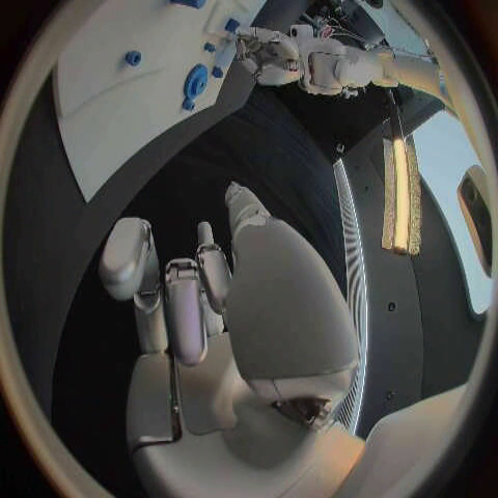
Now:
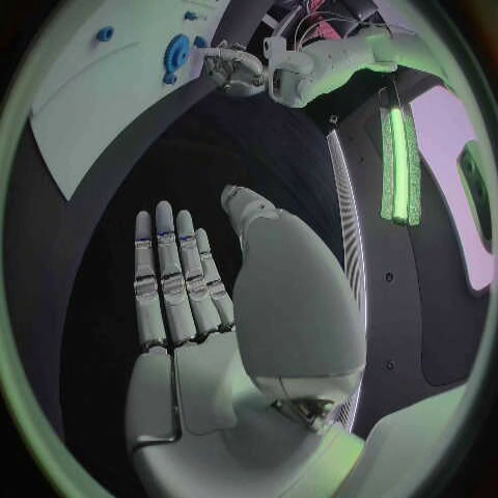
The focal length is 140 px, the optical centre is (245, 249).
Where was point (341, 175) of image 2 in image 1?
[346, 204]
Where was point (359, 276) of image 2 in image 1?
[361, 303]
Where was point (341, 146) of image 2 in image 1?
[347, 175]
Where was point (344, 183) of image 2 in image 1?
[349, 212]
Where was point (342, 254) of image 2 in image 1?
[345, 282]
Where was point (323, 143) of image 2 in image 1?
[329, 172]
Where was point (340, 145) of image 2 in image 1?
[346, 174]
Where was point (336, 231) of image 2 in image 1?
[340, 260]
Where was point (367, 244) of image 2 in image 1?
[370, 273]
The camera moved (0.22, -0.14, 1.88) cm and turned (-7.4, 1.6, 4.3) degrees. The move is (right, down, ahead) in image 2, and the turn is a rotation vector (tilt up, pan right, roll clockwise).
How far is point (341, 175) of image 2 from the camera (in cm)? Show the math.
Match in image 1: (346, 204)
Lens distortion: too large to triangulate
Estimated depth ≈ 175.6 cm
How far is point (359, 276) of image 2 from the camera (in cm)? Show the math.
Match in image 1: (361, 303)
Lens distortion: too large to triangulate
Estimated depth ≈ 117.7 cm
